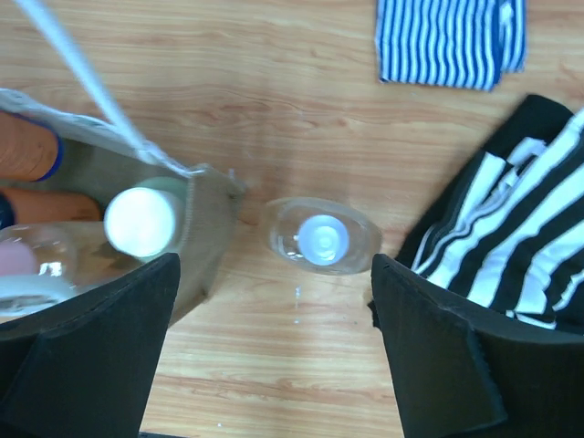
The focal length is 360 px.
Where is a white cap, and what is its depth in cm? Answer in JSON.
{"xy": [142, 219], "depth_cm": 23.8}
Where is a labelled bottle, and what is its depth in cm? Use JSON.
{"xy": [31, 148], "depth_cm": 27.9}
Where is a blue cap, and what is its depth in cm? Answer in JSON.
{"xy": [323, 236], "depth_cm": 20.5}
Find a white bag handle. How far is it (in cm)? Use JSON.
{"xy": [149, 152], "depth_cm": 24.6}
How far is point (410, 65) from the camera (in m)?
0.36
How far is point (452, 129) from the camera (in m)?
0.39
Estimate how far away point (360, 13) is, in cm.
38.6
